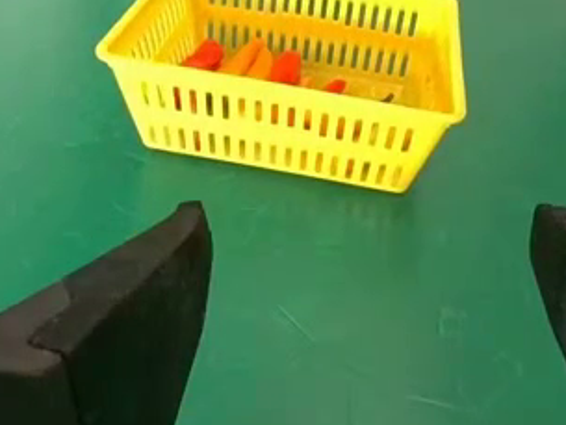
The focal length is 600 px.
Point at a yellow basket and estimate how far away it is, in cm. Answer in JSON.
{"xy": [281, 128], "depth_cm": 26.2}
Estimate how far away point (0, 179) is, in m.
0.26
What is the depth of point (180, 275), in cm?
8.7
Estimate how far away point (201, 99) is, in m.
0.26
